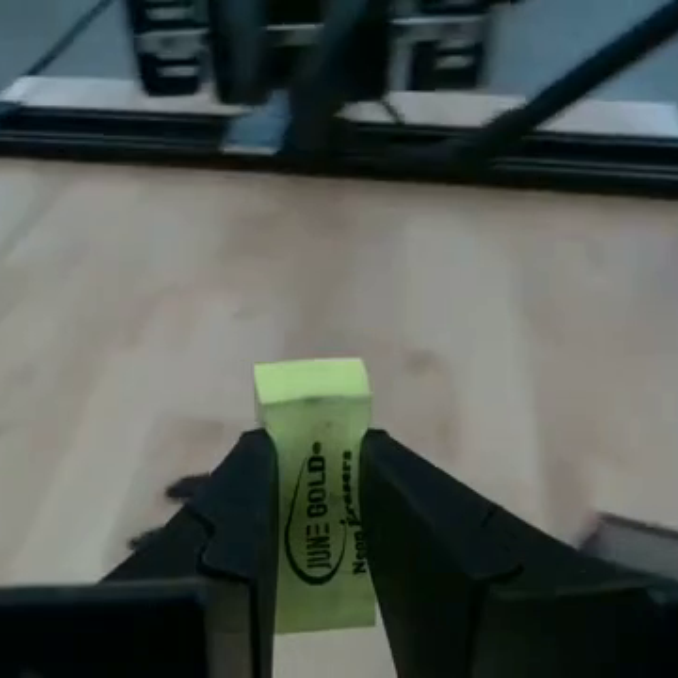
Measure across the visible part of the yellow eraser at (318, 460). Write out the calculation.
Real span ~ 4.7 cm
Edges: (310, 360), (332, 628)
Span in pixels = sqrt((332 - 310)**2 + (628 - 360)**2) = 269 px
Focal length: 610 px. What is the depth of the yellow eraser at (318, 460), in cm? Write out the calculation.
Depth = focal length * real span / span in pixels = 610 * 4.7 / 269 = 10.7 cm
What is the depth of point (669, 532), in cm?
27.2
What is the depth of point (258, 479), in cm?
8.4
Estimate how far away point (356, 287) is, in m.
0.464
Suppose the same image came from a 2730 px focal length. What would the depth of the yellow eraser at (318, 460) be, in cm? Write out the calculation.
Depth = focal length * real span / span in pixels = 2730 * 4.7 / 269 = 47.7 cm
